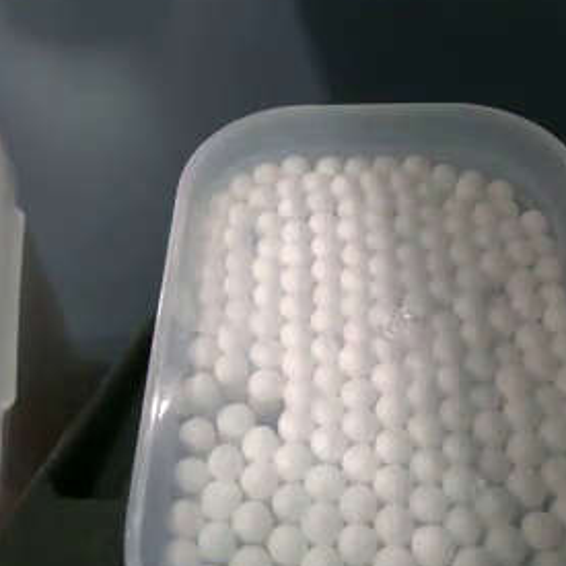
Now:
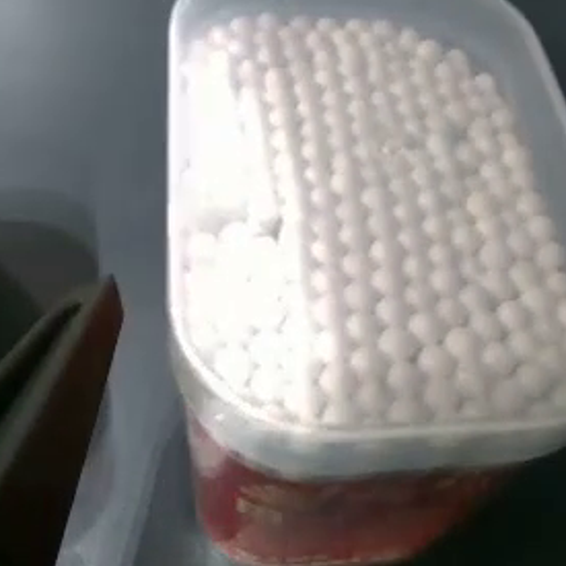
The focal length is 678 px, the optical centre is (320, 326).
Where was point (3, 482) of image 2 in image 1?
on the gripper
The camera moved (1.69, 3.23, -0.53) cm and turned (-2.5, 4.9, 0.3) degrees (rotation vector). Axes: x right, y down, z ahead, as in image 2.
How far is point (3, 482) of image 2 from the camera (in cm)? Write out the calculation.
Match in image 1: it moves with the camera, so can't triangulate
Depth ~ 8.0 cm
